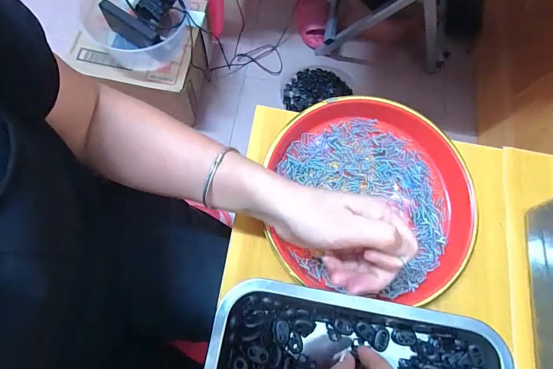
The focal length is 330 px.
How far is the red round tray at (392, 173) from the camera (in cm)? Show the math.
Opposite edges: (266, 229), (476, 229)
True size ≈ 22.8 cm
Size in pixels = 476 - 266 = 210 px
Distance = focal length × true size / size in pixels = 330 × 22.8 / 210 = 35.8 cm
